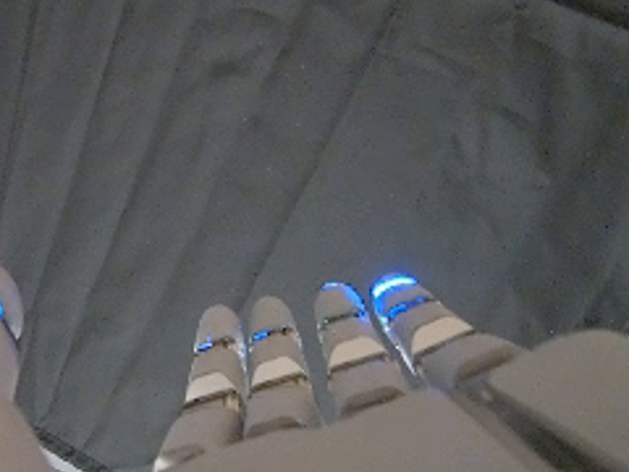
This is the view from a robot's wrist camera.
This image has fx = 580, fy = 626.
Depth-wise, which is further back, the surface at (129, 439) or the surface at (478, 103)?

The surface at (129, 439)

How far from the camera would you say the surface at (386, 79) is? Give it in centimeters. Roughly is fine. Write numbers in words.

Seventy-two centimetres

Judging from the image, how far is the surface at (399, 19) from the surface at (386, 79)? Give it in centimeters. Roughly is fine. Write numbers in words.

Six centimetres

